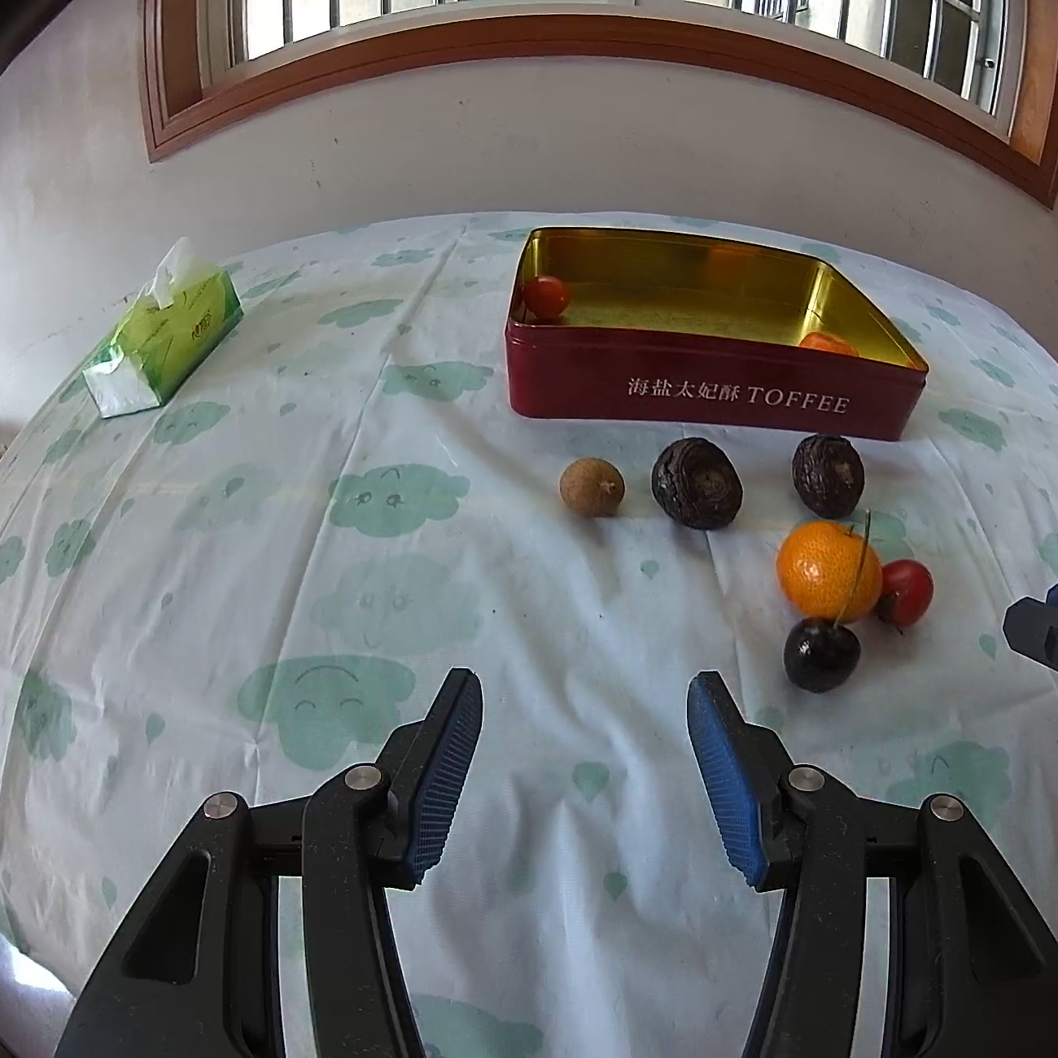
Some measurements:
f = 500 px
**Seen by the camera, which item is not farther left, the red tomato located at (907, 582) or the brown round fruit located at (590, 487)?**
The red tomato

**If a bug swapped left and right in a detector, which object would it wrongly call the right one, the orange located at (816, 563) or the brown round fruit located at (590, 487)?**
The brown round fruit

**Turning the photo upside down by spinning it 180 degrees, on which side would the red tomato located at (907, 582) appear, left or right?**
Left

